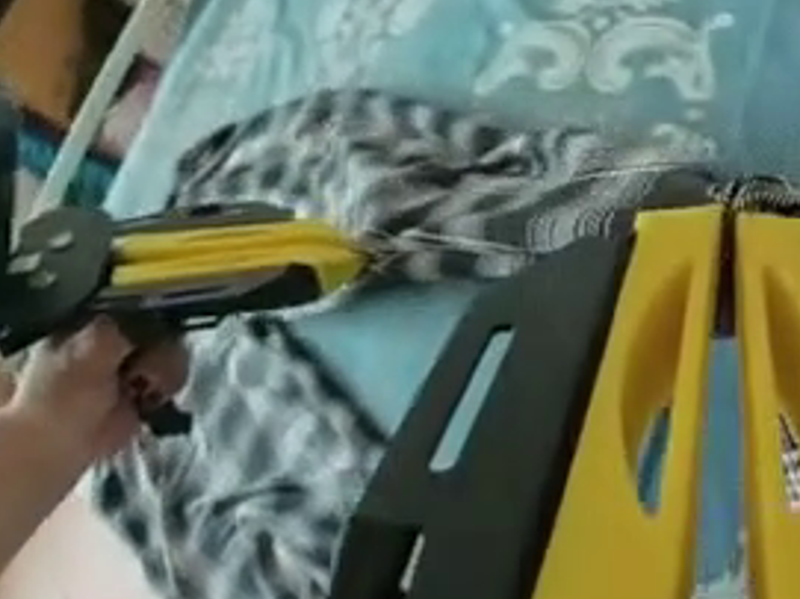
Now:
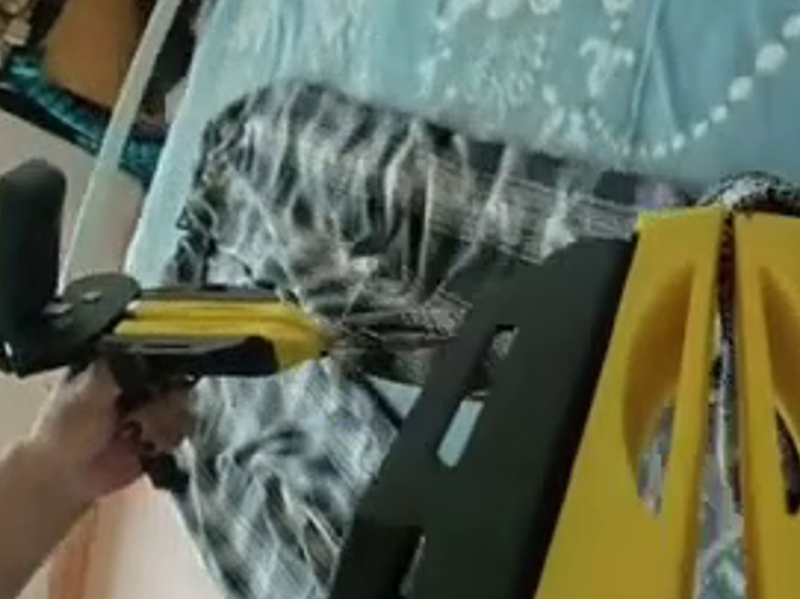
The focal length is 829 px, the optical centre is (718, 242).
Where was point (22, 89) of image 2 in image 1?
out of view
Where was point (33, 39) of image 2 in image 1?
out of view
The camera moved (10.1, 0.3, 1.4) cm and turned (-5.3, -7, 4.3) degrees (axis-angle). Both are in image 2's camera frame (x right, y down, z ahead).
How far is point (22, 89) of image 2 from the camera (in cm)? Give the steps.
Same point in image 1: out of view, so can't triangulate
Depth by eye ≈ 191.2 cm
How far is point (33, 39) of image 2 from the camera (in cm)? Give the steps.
Same point in image 1: out of view, so can't triangulate
Depth by eye ≈ 182.6 cm
